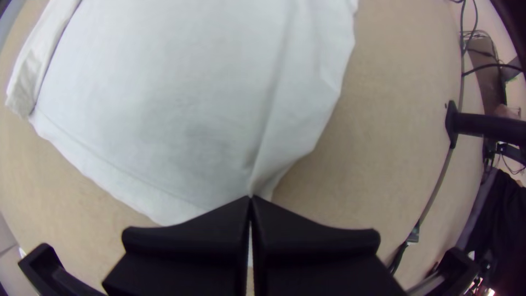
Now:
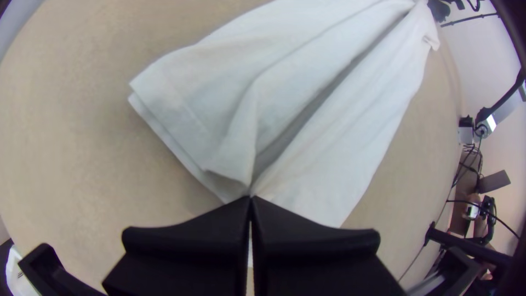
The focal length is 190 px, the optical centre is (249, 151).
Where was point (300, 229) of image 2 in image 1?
on the gripper
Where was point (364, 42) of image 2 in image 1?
out of view
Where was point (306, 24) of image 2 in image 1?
out of view
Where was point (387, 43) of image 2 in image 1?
out of view
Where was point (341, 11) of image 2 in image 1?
out of view
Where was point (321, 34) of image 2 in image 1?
out of view
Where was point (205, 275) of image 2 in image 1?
on the gripper
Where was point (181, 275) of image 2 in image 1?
on the gripper
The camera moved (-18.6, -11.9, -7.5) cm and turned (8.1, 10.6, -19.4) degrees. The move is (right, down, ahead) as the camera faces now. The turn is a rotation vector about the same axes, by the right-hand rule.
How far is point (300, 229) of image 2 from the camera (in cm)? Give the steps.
In image 1: it moves with the camera, so can't triangulate
Estimated depth ≈ 5.6 cm
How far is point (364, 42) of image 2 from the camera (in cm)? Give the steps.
In image 1: out of view, so can't triangulate
Estimated depth ≈ 15.1 cm
